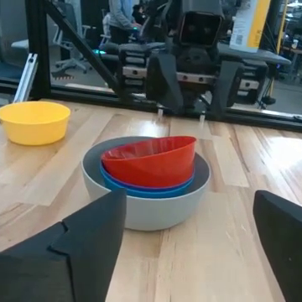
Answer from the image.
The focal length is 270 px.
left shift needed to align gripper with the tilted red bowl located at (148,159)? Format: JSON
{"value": true}

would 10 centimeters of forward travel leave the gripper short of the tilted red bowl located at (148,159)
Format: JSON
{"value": true}

